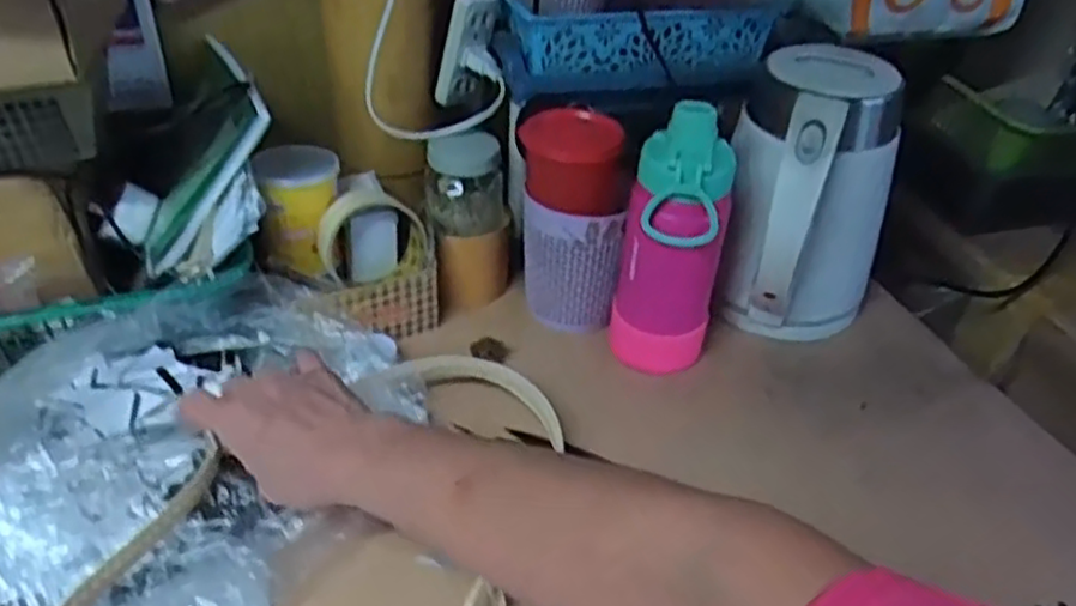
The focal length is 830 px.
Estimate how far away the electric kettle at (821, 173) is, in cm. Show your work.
Endpoints: (833, 45), (776, 339)
Real size ≈ 24.0 cm
Size in pixels = √((833 - 776)² + (339 - 45)²) = 299 px
Distance = focal length · real size / size in pixels = 830 · 24.0 / 299 = 66.6 cm
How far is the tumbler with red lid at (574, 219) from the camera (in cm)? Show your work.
Endpoints: (571, 107), (582, 332)
Real size ≈ 18.1 cm
Size in pixels = √((582 - 571)² + (332 - 107)²) = 225 px
Distance = focal length · real size / size in pixels = 830 · 18.1 / 225 = 66.8 cm
